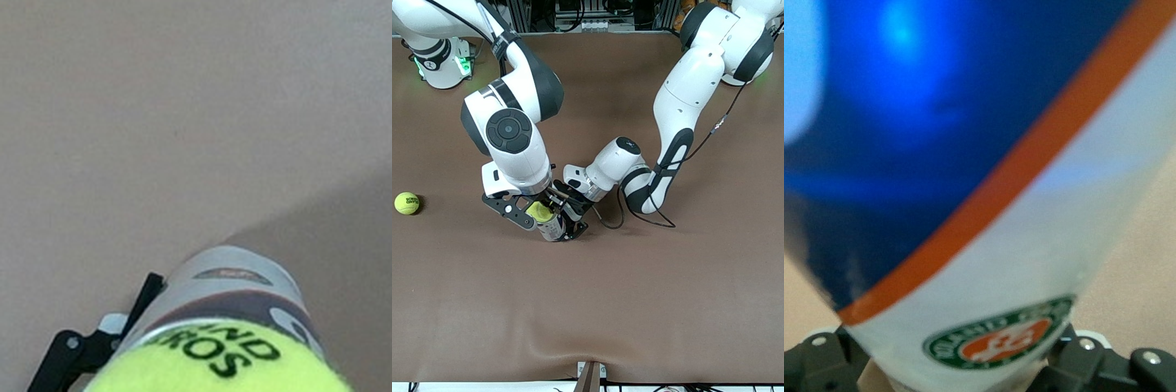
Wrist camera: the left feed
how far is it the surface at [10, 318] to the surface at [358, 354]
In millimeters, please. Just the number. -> 186
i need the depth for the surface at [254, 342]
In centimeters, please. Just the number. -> 14.8
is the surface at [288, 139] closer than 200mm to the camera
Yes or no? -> no
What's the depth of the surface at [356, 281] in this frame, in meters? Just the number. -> 0.366
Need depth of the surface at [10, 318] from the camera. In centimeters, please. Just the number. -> 37.9
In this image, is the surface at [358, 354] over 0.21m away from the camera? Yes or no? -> yes
